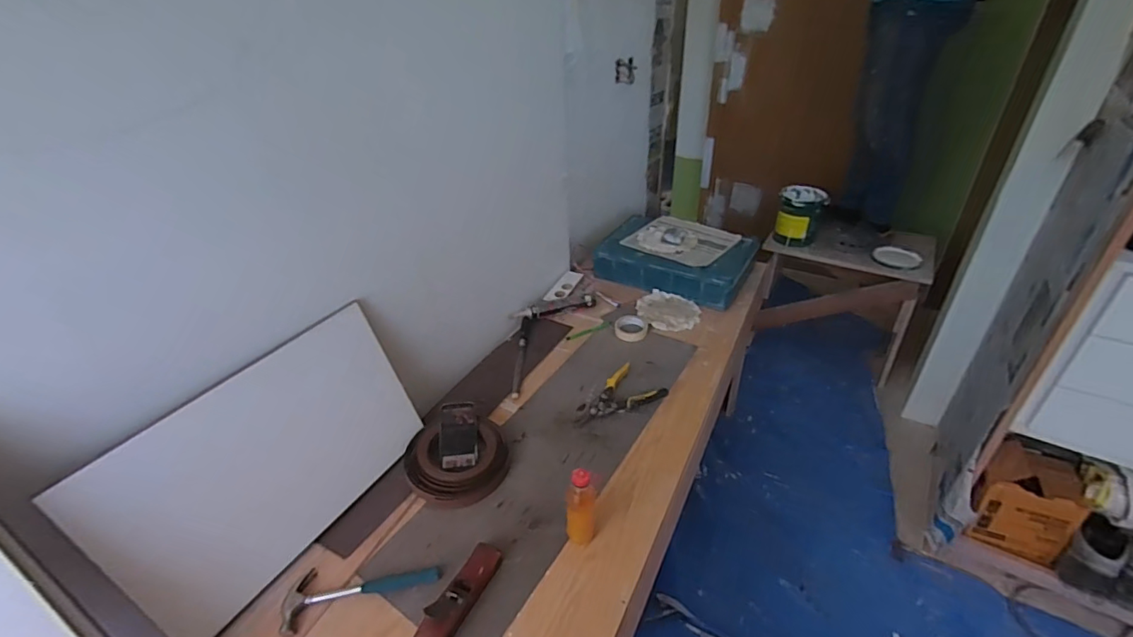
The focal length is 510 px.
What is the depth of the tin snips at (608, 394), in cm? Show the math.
Endpoints: (576, 423), (666, 387)
Physical size ≈ 23.5 cm
Size in pixels = √((666 − 576)² + (423 − 387)²) = 97 px
Depth = focal length × physical size ÷ size in pixels = 510 × 23.5 ÷ 97 = 123.6 cm
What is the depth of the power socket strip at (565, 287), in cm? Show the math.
Endpoints: (577, 272), (550, 301)
Physical size ≈ 12.9 cm
Size in pixels = √((577 − 550)² + (301 − 272)²) = 40 px
Depth = focal length × physical size ÷ size in pixels = 510 × 12.9 ÷ 40 = 164.5 cm
